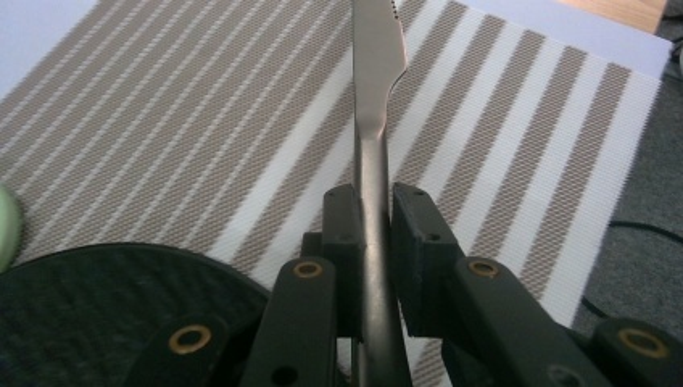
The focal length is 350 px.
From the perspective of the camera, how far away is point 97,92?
190 mm

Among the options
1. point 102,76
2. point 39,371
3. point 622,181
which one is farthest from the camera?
point 102,76

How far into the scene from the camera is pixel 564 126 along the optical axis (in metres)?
0.170

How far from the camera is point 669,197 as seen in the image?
842mm

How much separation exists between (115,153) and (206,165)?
50 mm

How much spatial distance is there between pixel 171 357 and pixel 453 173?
5.59 inches

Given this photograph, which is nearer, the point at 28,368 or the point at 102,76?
the point at 28,368

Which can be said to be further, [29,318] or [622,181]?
[622,181]

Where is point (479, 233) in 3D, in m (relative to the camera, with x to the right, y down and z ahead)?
(0.062, 0.018, 0.156)

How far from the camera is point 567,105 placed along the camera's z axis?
174 millimetres

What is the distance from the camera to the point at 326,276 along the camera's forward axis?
2.70 inches

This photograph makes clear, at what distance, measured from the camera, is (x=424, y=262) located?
7.5 centimetres

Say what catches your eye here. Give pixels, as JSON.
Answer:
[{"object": "grey metal knife", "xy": [374, 121]}]

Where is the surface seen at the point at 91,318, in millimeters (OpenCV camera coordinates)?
(-98, 49, 136)

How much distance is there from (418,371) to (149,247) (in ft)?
0.386

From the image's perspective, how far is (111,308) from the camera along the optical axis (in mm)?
136

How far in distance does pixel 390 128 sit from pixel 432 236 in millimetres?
105

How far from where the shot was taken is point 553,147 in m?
0.167
